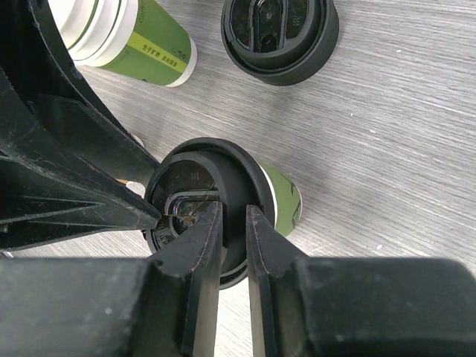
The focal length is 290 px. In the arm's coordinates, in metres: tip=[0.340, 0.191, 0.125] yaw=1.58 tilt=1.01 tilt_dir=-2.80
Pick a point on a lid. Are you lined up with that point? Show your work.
Lid: at (195, 186)
Spot straight below the gripper: (233, 213)
Gap right in the picture ≈ -0.023 m
Gap up in the picture ≈ 0.014 m
Picture right, in the arm's axes = (cos(yaw), sin(yaw)) = (cos(1.58), sin(1.58)) = (-0.009, 1.000)
Picture up, in the arm's axes = (-sin(yaw), cos(yaw)) = (-1.000, -0.009)
Move = gap right * picture right + gap up * picture up = -0.023 * (-0.009, 1.000) + 0.014 * (-1.000, -0.009) = (-0.014, -0.023) m
Target = tip + move = (0.340, 0.191) + (-0.014, -0.023) = (0.326, 0.168) m
Length of the move = sqrt((-0.014)^2 + (-0.023)^2) = 0.027 m
Lined up (within 0.02 m)? 0.027 >= 0.02, so no
